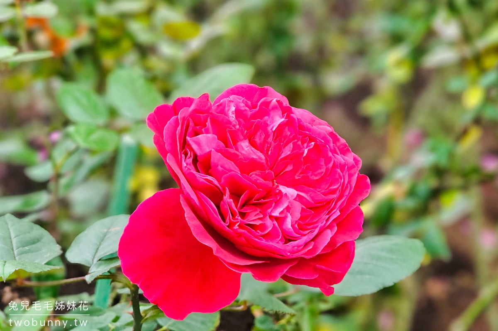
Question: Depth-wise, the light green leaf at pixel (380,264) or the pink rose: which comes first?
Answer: The pink rose

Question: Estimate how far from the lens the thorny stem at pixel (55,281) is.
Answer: 211 millimetres

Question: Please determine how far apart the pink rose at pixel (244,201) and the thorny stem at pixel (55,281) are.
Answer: 84 millimetres

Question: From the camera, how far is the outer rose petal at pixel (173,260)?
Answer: 186 millimetres

